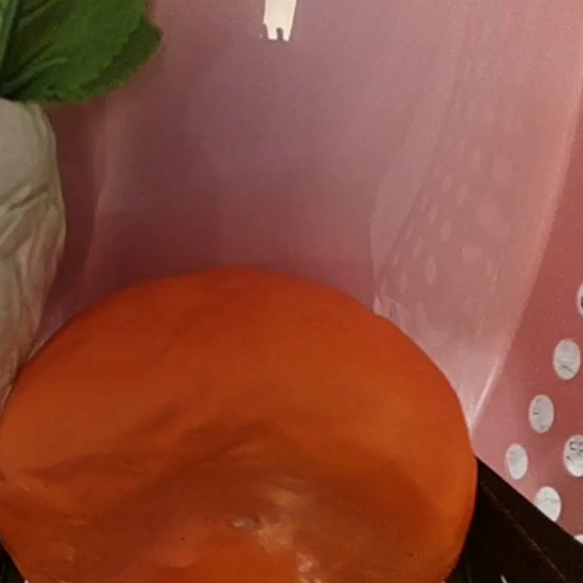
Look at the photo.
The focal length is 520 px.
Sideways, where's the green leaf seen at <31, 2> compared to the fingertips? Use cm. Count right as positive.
-2.8
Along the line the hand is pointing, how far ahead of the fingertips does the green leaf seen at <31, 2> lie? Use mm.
11
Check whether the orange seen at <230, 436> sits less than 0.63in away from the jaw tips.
No.
